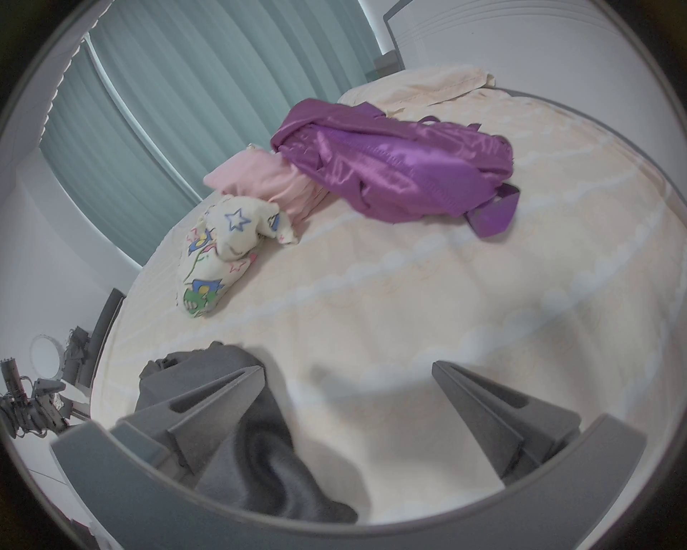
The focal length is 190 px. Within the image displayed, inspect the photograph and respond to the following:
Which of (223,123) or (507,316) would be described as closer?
(507,316)

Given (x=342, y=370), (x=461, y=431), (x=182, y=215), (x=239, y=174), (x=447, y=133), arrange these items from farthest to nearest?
(x=182, y=215) → (x=239, y=174) → (x=447, y=133) → (x=342, y=370) → (x=461, y=431)

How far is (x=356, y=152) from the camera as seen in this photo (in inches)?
5.10

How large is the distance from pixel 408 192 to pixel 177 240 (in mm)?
935

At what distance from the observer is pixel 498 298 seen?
0.294ft

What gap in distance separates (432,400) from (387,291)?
0.235ft

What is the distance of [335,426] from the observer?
0.09 m

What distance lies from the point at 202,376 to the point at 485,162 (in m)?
0.27

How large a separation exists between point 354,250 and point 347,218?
0.05 metres

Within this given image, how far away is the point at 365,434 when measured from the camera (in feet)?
0.26

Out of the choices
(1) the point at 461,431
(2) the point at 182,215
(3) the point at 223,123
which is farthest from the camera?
(2) the point at 182,215

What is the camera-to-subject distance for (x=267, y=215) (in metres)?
0.18

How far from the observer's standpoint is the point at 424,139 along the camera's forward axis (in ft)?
0.42

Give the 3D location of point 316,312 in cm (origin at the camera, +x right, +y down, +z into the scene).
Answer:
(-2.0, 2.8, 13.8)

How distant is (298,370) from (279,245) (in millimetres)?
147

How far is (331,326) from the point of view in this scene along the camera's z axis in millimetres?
126

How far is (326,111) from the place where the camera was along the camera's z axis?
5.76 inches

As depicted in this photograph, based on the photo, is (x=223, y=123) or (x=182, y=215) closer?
(x=223, y=123)

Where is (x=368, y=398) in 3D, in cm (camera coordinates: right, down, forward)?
(1.4, 6.7, 9.0)

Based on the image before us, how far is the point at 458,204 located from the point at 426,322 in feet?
0.27

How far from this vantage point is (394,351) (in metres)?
0.10

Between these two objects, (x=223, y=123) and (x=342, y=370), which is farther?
(x=223, y=123)

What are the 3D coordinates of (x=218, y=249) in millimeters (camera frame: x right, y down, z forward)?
(-126, -26, 166)
